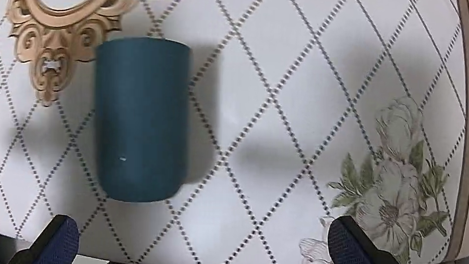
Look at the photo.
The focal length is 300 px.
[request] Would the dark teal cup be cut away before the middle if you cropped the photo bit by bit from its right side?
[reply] no
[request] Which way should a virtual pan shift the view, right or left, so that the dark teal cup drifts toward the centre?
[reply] left
